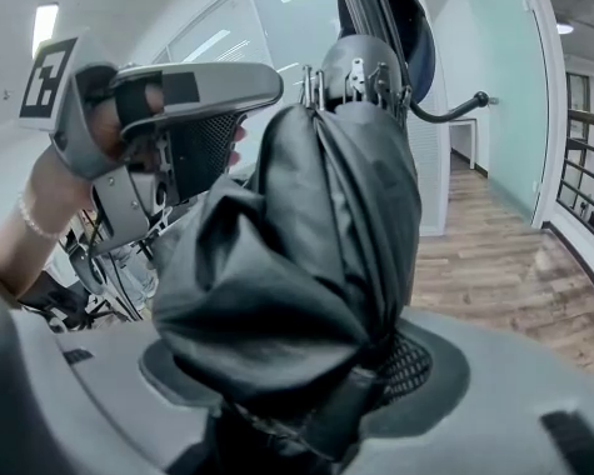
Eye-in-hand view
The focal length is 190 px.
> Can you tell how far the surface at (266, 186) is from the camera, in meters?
0.075 m
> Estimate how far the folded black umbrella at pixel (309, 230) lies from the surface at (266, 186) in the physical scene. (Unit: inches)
1.0 in
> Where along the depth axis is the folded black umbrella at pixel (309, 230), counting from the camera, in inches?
2.7 in
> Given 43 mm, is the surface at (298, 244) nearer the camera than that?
no
